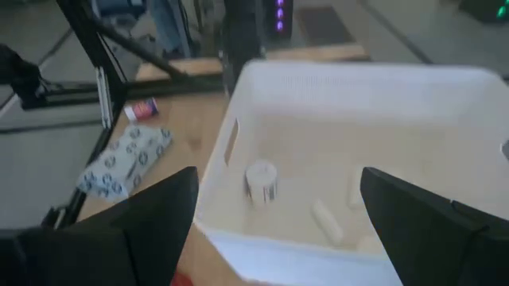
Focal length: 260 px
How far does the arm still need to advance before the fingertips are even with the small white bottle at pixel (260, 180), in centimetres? 27.2 centimetres
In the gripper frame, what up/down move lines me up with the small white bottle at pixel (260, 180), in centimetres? down by 15.3 centimetres
